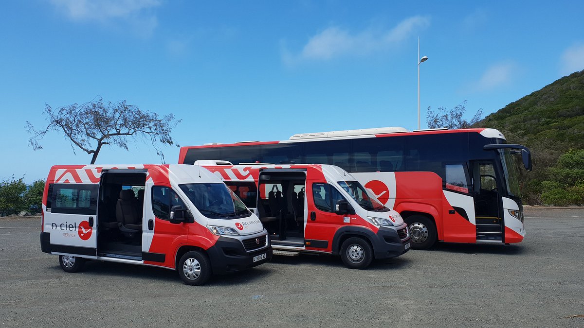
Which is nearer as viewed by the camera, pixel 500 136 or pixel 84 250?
pixel 84 250

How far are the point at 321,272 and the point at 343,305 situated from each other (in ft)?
9.10

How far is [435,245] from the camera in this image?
43.6ft

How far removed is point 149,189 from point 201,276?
2122 millimetres

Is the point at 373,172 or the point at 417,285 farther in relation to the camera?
the point at 373,172

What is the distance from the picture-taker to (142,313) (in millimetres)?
6359

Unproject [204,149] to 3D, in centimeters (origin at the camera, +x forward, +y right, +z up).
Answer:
(1588, -320, 53)

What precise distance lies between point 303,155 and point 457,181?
15.5 ft

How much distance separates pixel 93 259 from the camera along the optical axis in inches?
381

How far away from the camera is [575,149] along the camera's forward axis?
1117 inches

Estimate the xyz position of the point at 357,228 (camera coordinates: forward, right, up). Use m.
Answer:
(9.63, 1.44, -1.42)

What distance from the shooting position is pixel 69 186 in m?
9.62

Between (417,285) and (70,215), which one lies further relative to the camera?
(70,215)

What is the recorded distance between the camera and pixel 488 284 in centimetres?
798

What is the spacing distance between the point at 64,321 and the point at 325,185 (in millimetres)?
6015

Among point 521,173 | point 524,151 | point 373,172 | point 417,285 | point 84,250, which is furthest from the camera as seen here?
point 521,173

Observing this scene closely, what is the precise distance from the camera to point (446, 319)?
5.89 metres

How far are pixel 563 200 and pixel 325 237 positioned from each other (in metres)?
20.5

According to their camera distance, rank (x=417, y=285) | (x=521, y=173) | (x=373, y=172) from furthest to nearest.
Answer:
(x=521, y=173)
(x=373, y=172)
(x=417, y=285)

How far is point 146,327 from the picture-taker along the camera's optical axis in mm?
5719

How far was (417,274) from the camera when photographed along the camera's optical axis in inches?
352

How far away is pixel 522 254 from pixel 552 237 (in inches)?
143

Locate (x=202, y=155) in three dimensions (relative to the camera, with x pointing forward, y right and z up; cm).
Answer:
(1588, -327, 30)
